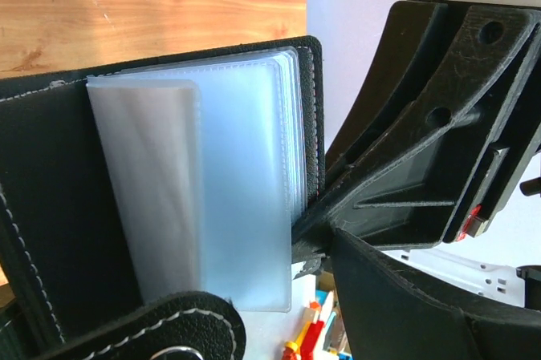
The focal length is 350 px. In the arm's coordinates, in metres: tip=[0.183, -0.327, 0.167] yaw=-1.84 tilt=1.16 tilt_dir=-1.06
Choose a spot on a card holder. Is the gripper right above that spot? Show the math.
Card holder: pixel (42, 200)
Where the gripper would land: (232, 236)
Error right in the picture ≈ -0.083 m
Error up in the picture ≈ 0.030 m
Picture right, in the arm's axes = (cos(yaw), sin(yaw)) = (cos(-1.84), sin(-1.84)) = (-0.266, -0.964)
Picture up, in the arm's axes = (-sin(yaw), cos(yaw)) = (0.964, -0.266)
Move = error right × picture right + error up × picture up = -0.083 × (-0.266, -0.964) + 0.030 × (0.964, -0.266) = (0.051, 0.072) m
Goal = tip + move = (0.183, -0.327) + (0.051, 0.072) = (0.234, -0.255) m
Length of the move = √(0.051² + 0.072²) = 0.088 m
Lined up (within 0.02 m)? 0.088 ≥ 0.02, so no
